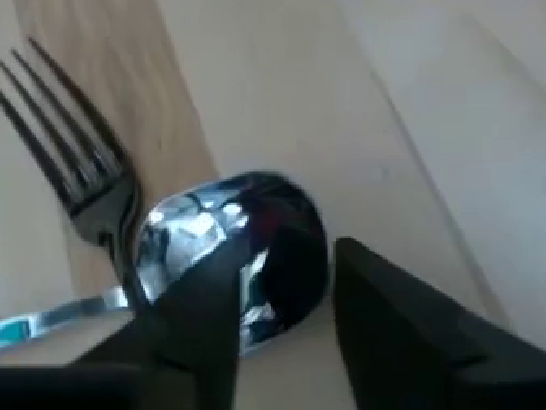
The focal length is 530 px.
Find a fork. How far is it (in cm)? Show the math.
Position in the image: (90, 170)
Edge pixels: (56, 192), (124, 149)
Apparent size = √((124 - 56)² + (192 - 149)²) = 80 px
Physical size ≈ 2.3 cm
Distance = focal length · physical size / apparent size = 530 · 2.3 / 80 = 15.2 cm
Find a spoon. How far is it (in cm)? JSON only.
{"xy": [252, 209], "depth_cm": 10.3}
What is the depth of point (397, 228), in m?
0.109
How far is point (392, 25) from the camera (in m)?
0.121
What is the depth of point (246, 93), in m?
0.131
